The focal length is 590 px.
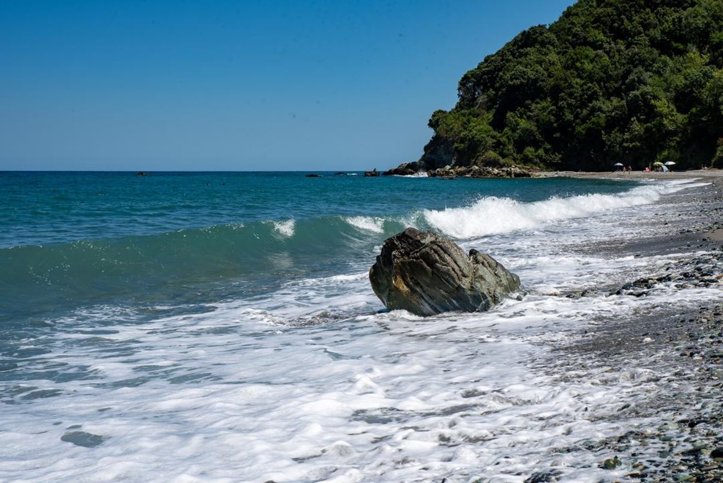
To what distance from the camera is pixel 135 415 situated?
4773 millimetres

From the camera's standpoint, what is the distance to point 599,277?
9.55m

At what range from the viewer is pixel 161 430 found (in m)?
4.41

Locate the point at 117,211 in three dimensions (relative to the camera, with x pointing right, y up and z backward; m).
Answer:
(-12.29, 1.52, -29.48)

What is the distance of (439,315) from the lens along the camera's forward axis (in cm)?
813

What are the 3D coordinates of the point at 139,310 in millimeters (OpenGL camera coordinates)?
(-3658, -1142, -9656)

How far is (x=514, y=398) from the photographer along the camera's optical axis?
4535mm

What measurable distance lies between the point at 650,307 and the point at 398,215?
63.1ft

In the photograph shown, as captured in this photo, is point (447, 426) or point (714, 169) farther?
point (714, 169)

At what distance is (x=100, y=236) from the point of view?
61.9ft

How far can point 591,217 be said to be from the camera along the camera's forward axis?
2384cm

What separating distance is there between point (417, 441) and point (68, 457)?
93.9 inches

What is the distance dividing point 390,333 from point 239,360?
76.7 inches

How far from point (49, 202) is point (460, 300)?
34015 millimetres

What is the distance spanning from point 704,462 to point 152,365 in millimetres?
5278

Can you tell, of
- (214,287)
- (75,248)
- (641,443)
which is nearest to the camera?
(641,443)

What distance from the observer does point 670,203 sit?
26953 mm

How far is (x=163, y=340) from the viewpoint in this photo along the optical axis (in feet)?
24.8

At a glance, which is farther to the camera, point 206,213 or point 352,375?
point 206,213

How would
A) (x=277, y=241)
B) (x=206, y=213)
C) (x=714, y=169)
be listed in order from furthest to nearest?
(x=714, y=169)
(x=206, y=213)
(x=277, y=241)

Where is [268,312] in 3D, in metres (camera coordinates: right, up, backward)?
(-1.46, -1.11, -9.18)

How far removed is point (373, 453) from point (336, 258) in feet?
40.1

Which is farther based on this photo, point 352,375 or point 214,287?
point 214,287
